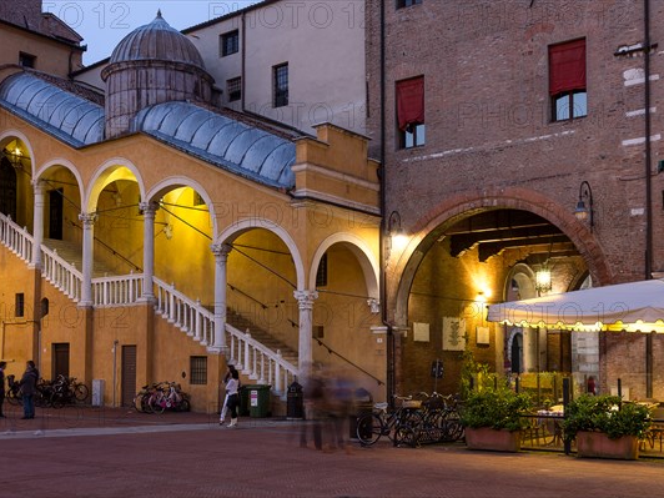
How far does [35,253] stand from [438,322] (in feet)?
41.4

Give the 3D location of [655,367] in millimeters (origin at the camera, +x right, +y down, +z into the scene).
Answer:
(7124, 2608, 20916)

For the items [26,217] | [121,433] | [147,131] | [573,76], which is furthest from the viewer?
[26,217]

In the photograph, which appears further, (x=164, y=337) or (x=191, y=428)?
(x=164, y=337)

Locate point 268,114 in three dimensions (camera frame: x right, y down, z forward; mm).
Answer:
(-2062, -4410, 31091)

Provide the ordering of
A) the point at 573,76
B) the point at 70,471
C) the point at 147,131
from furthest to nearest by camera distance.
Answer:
the point at 147,131 → the point at 573,76 → the point at 70,471

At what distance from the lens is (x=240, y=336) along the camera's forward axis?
24841mm

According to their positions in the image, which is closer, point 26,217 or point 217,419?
point 217,419

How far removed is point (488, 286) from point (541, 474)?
56.6 ft

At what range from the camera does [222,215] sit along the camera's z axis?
83.8 ft

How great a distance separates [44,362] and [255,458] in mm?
16143

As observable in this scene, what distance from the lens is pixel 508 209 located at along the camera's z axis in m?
25.2

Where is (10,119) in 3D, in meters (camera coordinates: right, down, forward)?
(-10.58, -4.27, 31.27)

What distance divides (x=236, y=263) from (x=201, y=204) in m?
2.23

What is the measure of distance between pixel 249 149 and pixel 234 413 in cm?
799

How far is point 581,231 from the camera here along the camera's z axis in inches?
890

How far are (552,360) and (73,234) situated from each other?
696 inches

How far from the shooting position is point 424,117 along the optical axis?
84.5 feet

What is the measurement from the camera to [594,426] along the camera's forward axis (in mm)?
15685

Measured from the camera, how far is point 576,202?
22.8 metres

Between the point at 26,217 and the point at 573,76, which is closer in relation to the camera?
the point at 573,76

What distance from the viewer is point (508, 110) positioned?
24.1 metres

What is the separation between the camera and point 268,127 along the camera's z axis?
2720cm
